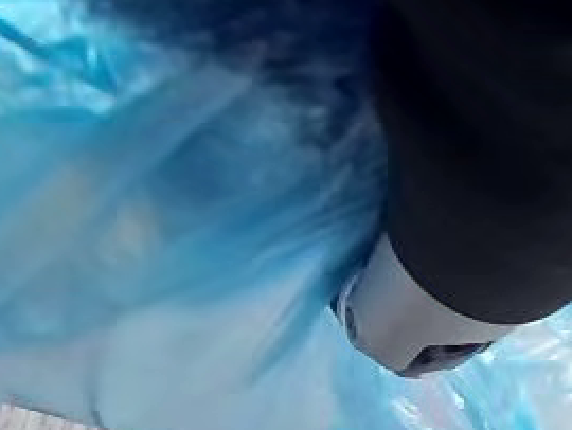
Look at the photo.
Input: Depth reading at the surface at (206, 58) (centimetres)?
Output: 10
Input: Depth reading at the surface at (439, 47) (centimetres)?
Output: 6
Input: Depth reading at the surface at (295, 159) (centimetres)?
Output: 11
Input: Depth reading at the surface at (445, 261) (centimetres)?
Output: 8
